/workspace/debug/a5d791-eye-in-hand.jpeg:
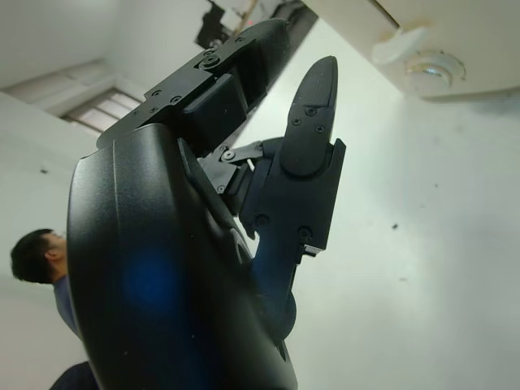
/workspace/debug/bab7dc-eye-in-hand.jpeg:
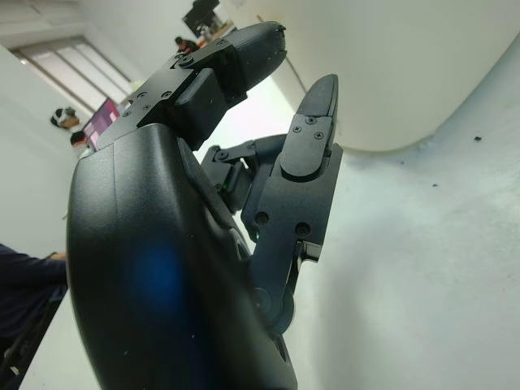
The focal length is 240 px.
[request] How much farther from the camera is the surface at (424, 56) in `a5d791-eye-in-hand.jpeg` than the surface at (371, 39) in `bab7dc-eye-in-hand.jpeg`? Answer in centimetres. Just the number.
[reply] 2.0
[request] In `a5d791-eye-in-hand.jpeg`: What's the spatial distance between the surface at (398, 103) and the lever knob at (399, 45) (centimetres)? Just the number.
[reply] 9.5
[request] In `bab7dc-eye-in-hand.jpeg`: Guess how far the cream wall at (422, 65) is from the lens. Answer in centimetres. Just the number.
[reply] 14.0
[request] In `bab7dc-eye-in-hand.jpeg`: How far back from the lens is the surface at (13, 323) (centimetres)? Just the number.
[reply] 72.5
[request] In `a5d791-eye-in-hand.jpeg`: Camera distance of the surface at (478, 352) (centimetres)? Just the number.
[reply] 11.4
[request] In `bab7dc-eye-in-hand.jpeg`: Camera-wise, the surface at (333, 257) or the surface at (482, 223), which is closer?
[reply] surface at (482, 223)
